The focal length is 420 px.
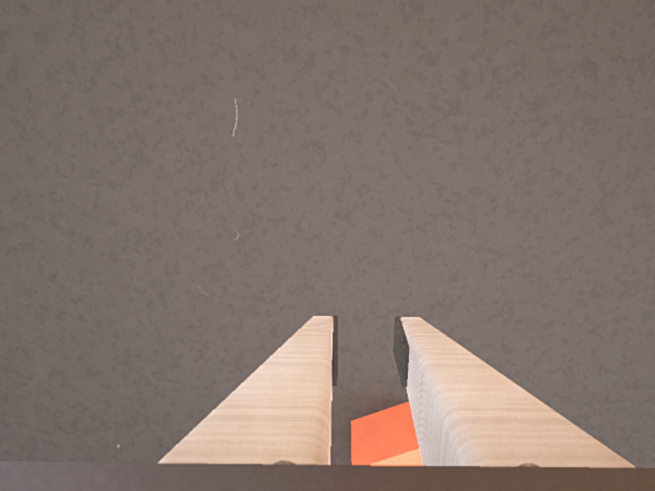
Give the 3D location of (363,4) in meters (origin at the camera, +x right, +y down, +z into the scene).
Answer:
(0.022, -0.146, 0.257)

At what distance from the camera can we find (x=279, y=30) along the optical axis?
0.863 feet

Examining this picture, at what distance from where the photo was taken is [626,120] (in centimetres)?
26.9

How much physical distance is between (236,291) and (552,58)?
26.2cm

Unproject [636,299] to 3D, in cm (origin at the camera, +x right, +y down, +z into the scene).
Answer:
(22.6, 3.9, 30.4)

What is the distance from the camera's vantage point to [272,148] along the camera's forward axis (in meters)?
0.284

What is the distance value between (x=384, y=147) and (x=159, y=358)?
0.771 ft

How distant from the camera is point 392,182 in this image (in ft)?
0.942

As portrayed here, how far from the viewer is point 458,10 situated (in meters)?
0.255

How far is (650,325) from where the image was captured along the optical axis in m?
0.310

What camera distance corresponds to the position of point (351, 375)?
13.10 inches

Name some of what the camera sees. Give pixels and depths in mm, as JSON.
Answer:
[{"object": "cube", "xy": [386, 439], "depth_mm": 310}]

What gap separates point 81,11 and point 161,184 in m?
0.113

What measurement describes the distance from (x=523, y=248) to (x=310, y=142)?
0.547 feet

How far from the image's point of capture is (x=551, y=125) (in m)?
0.272
